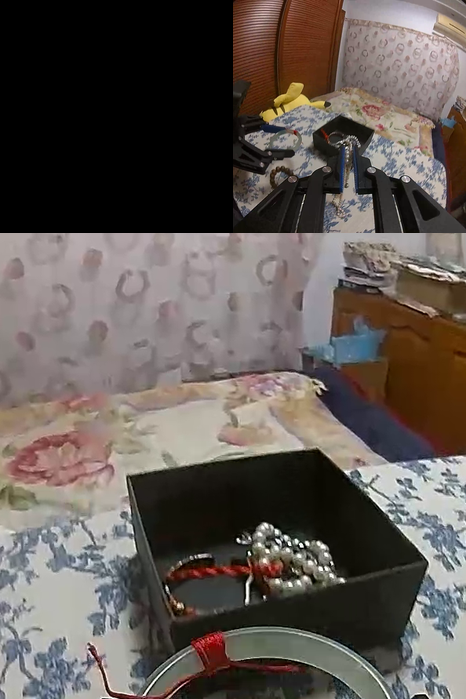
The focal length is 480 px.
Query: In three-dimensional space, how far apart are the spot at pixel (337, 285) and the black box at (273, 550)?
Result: 230.3 centimetres.
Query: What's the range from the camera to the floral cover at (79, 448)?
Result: 112.5 centimetres.
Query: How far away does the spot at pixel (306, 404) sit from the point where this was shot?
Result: 135.0 centimetres.
